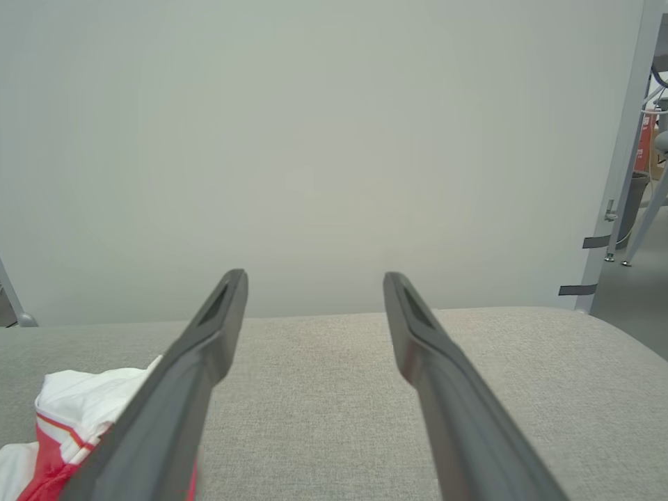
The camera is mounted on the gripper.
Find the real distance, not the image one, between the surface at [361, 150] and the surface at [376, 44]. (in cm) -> about 15.3 cm
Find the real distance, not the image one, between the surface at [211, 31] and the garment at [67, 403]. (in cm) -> about 51.9 cm
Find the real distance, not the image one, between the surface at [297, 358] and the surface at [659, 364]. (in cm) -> about 37.2 cm
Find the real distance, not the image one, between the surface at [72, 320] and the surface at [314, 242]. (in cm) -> about 58.7 cm
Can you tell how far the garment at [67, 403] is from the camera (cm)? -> about 25.1 cm
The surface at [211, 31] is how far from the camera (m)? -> about 0.496 m
